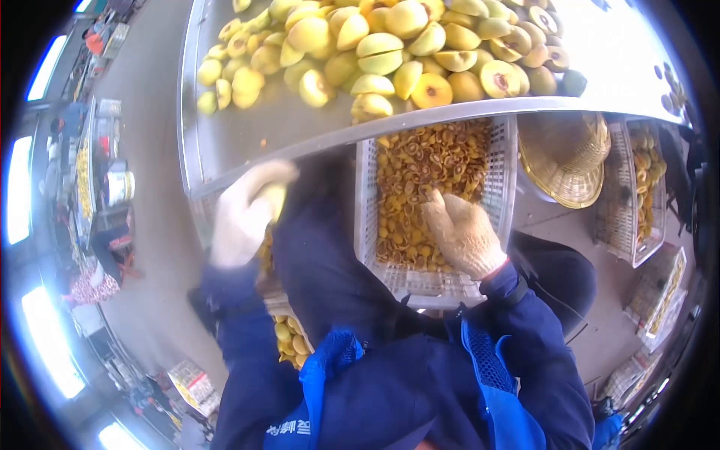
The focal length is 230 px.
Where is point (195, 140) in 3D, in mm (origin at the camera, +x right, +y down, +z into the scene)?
(-390, -193, 424)

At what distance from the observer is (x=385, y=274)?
2.241ft

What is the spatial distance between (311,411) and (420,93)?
1.406ft

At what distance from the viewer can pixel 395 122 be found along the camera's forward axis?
0.976 ft

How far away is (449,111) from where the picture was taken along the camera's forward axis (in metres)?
0.280

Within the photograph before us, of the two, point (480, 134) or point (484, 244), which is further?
point (480, 134)

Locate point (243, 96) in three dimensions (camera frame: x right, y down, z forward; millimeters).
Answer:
(-231, -250, 370)

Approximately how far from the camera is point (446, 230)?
0.295m

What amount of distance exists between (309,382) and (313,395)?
0.058 feet

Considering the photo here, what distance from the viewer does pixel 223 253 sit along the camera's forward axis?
0.789ft

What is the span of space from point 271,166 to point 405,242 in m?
0.520

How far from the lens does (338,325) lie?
15.50 inches

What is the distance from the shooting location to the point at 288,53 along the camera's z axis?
280mm

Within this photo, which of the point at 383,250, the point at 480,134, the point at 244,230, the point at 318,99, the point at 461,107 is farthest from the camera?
the point at 383,250

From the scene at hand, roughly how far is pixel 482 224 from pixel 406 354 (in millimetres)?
209

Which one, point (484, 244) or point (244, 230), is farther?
point (484, 244)

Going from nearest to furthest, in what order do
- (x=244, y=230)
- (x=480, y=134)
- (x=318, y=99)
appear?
(x=244, y=230)
(x=318, y=99)
(x=480, y=134)

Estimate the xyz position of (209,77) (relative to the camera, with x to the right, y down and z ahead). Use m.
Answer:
(-0.338, -0.324, 0.361)

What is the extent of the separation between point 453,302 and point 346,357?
303mm

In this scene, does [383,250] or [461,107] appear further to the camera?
[383,250]

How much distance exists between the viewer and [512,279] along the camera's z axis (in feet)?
0.863

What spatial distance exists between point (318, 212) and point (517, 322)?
403 mm

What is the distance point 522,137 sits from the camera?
0.411 metres
